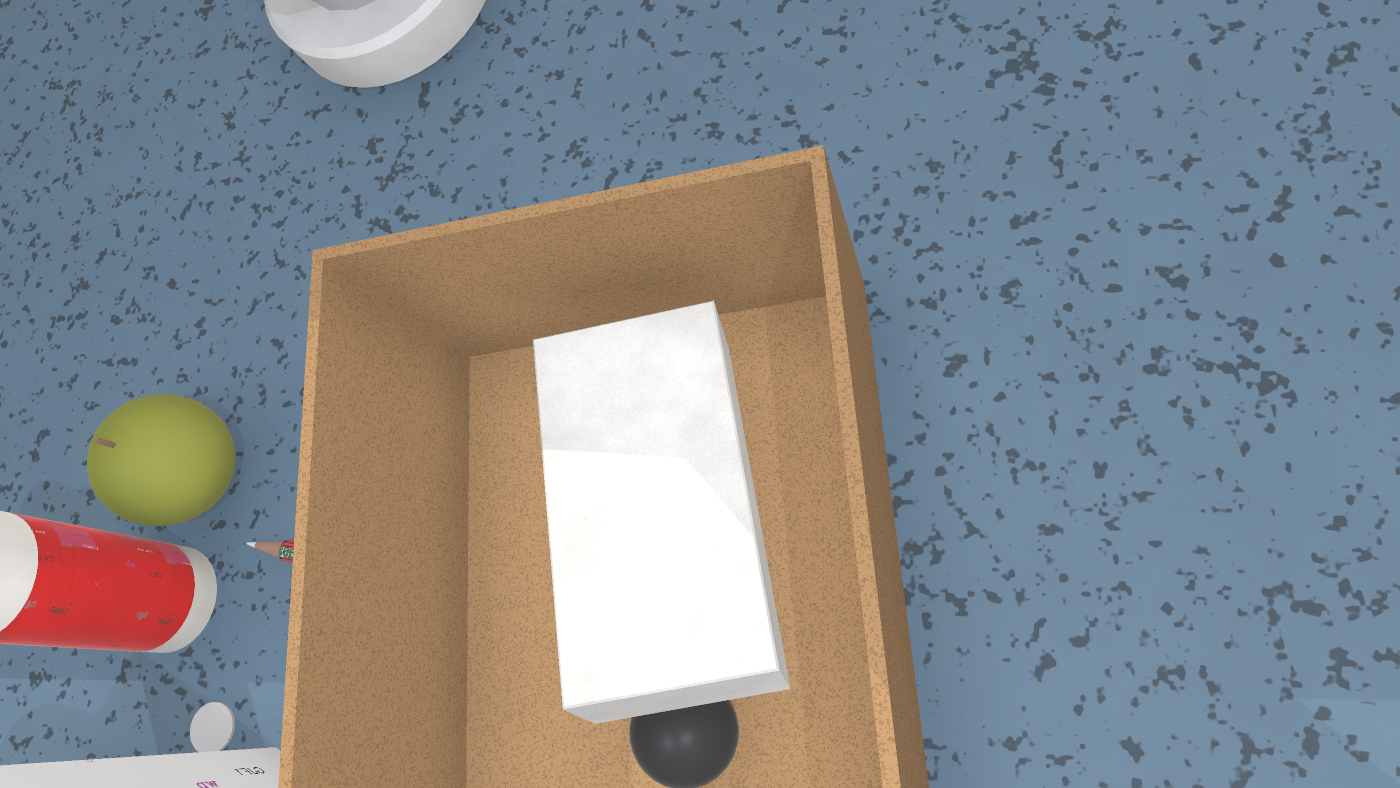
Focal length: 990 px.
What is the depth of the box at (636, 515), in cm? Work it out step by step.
Real span ≈ 7.7 cm
Edge pixels: (548, 531), (754, 494)
Span in the image = √((754 − 548)² + (531 − 494)²) = 209 px
Depth = focal length × real span / span in the image = 990 × 7.7 / 209 = 36.5 cm
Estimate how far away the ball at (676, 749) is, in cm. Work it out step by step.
Real span ≈ 4.0 cm
Edge pixels: (635, 757), (738, 739)
Span in the image = √((738 − 635)² + (757 − 739)²) = 105 px
Depth = focal length × real span / span in the image = 990 × 4.0 / 105 = 37.7 cm
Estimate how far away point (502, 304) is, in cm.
43.1
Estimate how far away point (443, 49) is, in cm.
54.4
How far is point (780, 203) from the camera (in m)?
0.36
